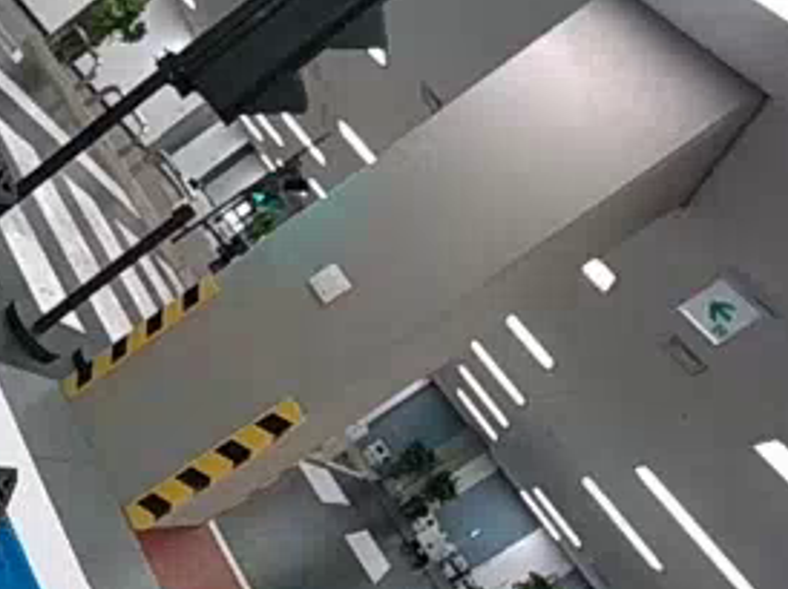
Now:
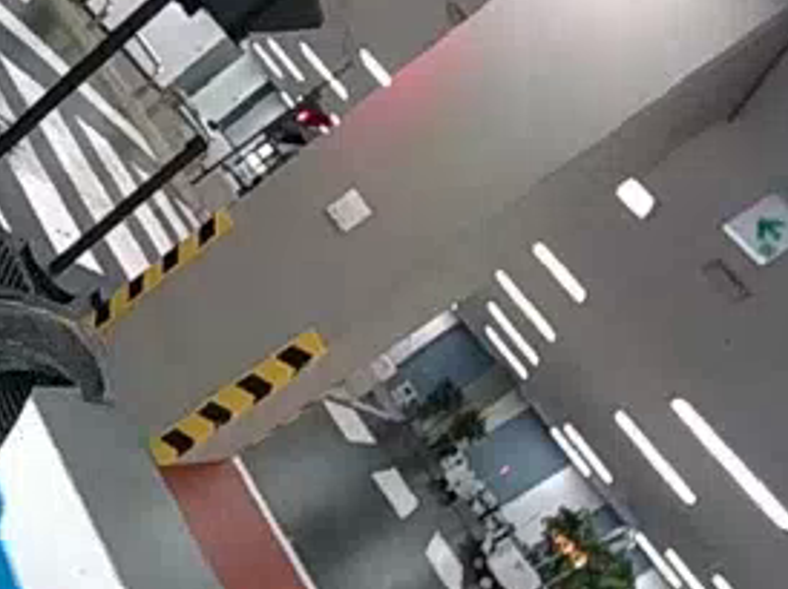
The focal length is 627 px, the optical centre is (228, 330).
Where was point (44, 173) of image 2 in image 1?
[29, 229]
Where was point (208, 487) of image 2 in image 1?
[183, 551]
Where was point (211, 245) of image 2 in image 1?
[195, 311]
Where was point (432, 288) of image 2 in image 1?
[410, 361]
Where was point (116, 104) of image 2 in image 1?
[102, 163]
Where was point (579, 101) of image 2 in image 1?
[546, 190]
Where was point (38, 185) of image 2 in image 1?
[24, 242]
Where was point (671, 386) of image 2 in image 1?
[638, 454]
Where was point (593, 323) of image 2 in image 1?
[561, 389]
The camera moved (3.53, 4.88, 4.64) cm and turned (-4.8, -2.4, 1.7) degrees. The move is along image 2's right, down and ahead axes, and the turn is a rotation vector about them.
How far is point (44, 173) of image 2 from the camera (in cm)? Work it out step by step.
Same point in image 1: (29, 229)
Lens distortion: small
Corrected for the turn = (29, 229) rotated by (4.8, 2.4, -1.7) degrees = (51, 182)
Shift in y = 182 - 173 = 9 px, too small to triangulate
Estimated depth: about 363.4 cm
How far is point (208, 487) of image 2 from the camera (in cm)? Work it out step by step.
Same point in image 1: (183, 551)
Lens distortion: small
Corrected for the turn = (183, 551) rotated by (4.8, 2.4, -1.7) degrees = (216, 494)
Shift in x = 216 - 208 = 8 px, too small to triangulate
Estimated depth: about 281.8 cm
